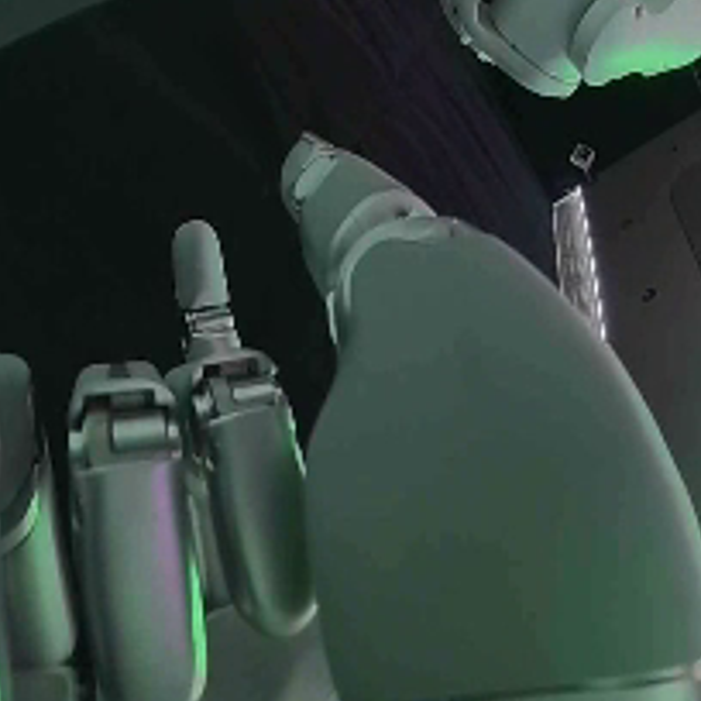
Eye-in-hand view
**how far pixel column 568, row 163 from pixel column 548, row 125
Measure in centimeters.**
23 cm.

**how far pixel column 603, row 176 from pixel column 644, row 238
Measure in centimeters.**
67 cm.

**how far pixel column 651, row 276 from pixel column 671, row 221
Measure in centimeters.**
30 cm.

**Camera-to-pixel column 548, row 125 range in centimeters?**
251 cm.

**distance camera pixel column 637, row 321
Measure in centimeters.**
177 cm.

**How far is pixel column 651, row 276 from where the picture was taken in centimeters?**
183 cm.

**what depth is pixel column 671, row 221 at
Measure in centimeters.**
189 cm.

